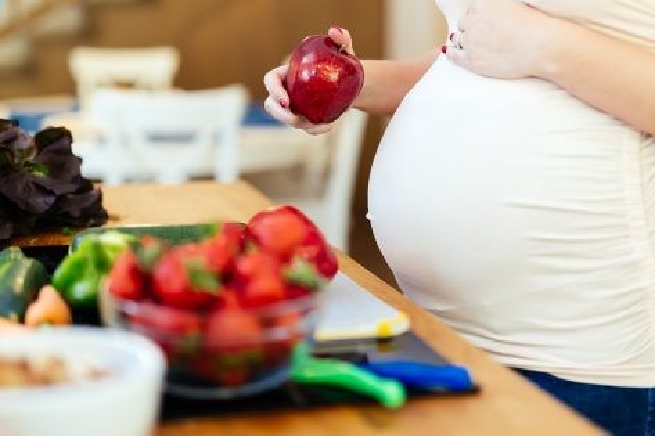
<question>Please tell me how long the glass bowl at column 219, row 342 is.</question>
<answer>I'd put the glass bowl at column 219, row 342 at 0.19 m.</answer>
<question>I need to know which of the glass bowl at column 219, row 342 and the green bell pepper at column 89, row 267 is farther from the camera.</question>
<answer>The green bell pepper is farther.</answer>
